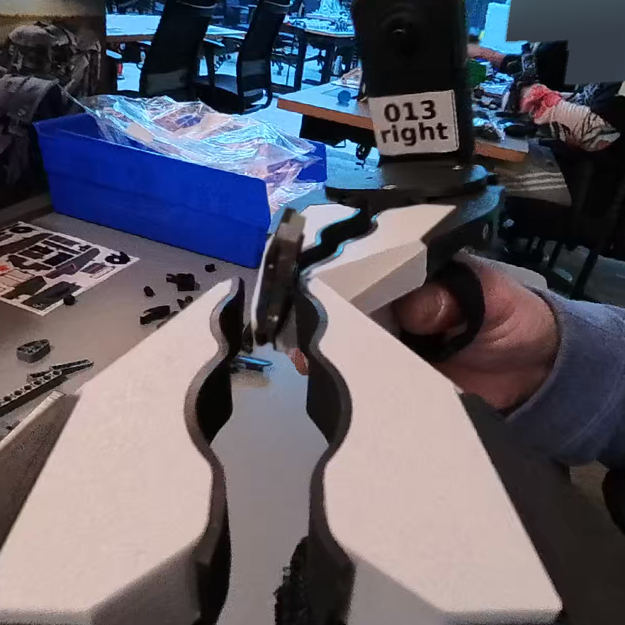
Of the spot at pixel (338,596) and the blue bin at (151,185), the one with the larger depth is the blue bin at (151,185).
The distance of the blue bin at (151,185) from the spot at pixel (431,275) is about 18.6 inches.
Taking depth into account, the spot at pixel (338,596) and the spot at pixel (155,239) are 24.1 inches apart.
Measured point to point, the spot at pixel (451,562) and the spot at pixel (130,541) are 1.5 inches apart.
Checking the spot at pixel (479,498) against the spot at pixel (256,261), the farther from the camera turns out to be the spot at pixel (256,261).
